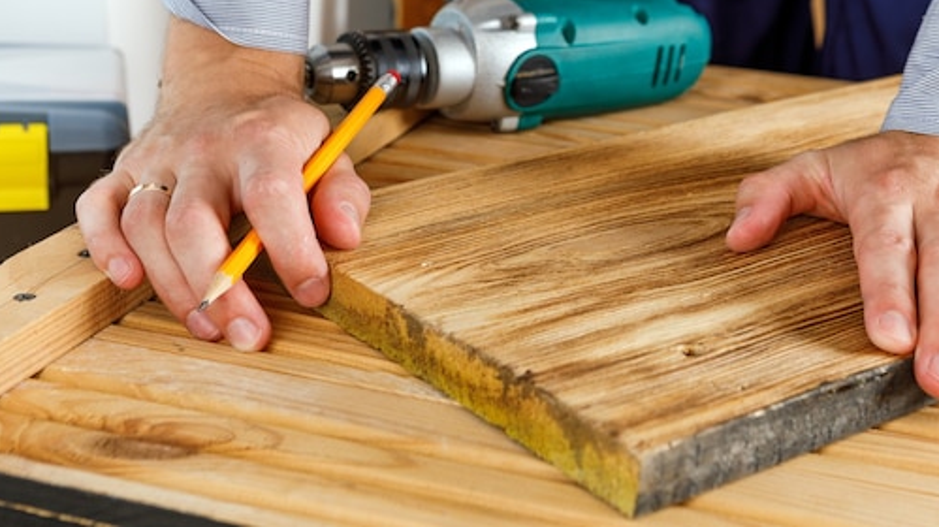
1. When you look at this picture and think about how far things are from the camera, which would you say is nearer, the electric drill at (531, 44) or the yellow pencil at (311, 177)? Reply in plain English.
The yellow pencil is nearer the lens.
